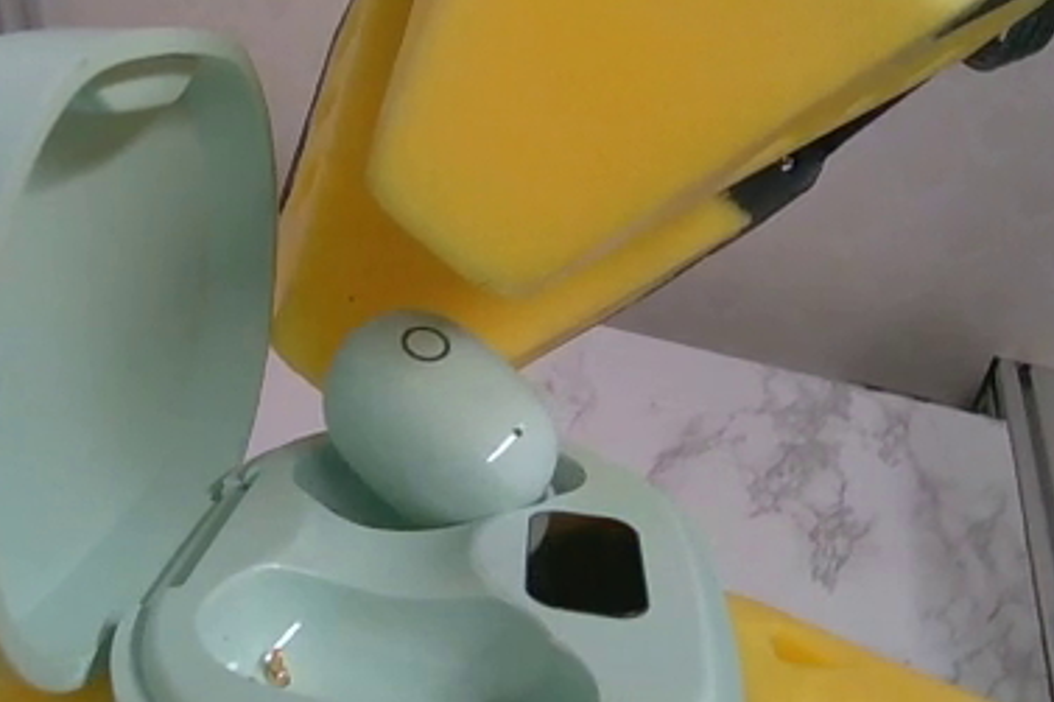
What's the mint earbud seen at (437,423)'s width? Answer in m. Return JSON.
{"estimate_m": 0.019}
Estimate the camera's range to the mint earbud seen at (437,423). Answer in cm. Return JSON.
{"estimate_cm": 8.4}
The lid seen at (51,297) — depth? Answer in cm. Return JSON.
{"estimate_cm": 7.3}
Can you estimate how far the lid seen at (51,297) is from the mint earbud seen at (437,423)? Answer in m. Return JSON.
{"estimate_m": 0.030}
